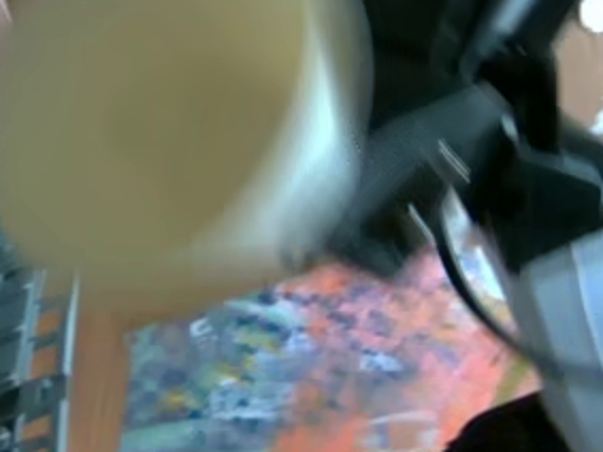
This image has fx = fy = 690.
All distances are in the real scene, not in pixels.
As the crow flies, the spot at 399,427 to the spot at 101,431 is 43 cm.
Looking through the camera, the spot at 109,348 is about 93 cm away.
The estimated depth of the spot at 437,444 from the camera is 100 cm.
Straight-line distance, the spot at 109,348 to the spot at 595,20: 73 cm.
Of the spot at 101,431 and the spot at 439,184, the one farther from the camera is the spot at 101,431.
From the viewpoint of this photo, the spot at 126,15 is 17 cm away.
As far as I can tell, the spot at 595,20 is 93 cm from the camera.
The spot at 399,427 is at a depth of 100 cm.
